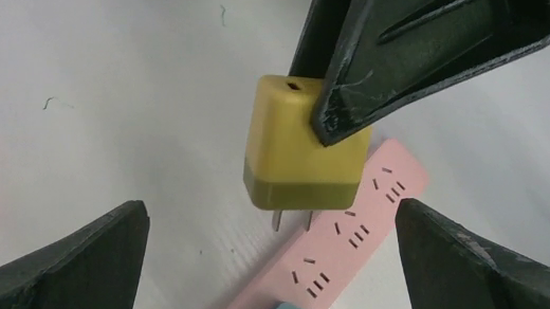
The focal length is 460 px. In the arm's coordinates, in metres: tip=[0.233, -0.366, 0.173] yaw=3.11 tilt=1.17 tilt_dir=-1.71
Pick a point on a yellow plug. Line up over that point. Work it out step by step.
Yellow plug: pixel (303, 146)
Spot straight below the gripper: (261, 216)
Error right in the image ≈ 0.010 m
Error up in the image ≈ 0.021 m
Image right, in the arm's axes = (cos(yaw), sin(yaw)) = (cos(3.11), sin(3.11)) = (-1.000, 0.032)
Image up, in the arm's axes = (-sin(yaw), cos(yaw)) = (-0.032, -1.000)
Move = error right · image right + error up · image up = 0.010 · (-1.000, 0.032) + 0.021 · (-0.032, -1.000) = (-0.011, -0.021) m
New position = tip + move = (0.233, -0.366) + (-0.011, -0.021) = (0.222, -0.387) m
Distance to move = √((-0.011)² + (-0.021)²) = 0.024 m
Already lined up (within 0.02 m)? 0.024 ≥ 0.02, so no
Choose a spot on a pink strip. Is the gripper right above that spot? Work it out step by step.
Pink strip: pixel (372, 204)
Spot straight below the gripper: (261, 216)
Error right in the image ≈ 0.104 m
Error up in the image ≈ 0.026 m
Image right, in the arm's axes = (cos(yaw), sin(yaw)) = (cos(3.11), sin(3.11)) = (-1.000, 0.032)
Image up, in the arm's axes = (-sin(yaw), cos(yaw)) = (-0.032, -1.000)
Move = error right · image right + error up · image up = 0.104 · (-1.000, 0.032) + 0.026 · (-0.032, -1.000) = (-0.105, -0.023) m
New position = tip + move = (0.233, -0.366) + (-0.105, -0.023) = (0.128, -0.389) m
Distance to move = √((-0.105)² + (-0.023)²) = 0.107 m
Lined up (within 0.02 m)? 0.107 ≥ 0.02, so no
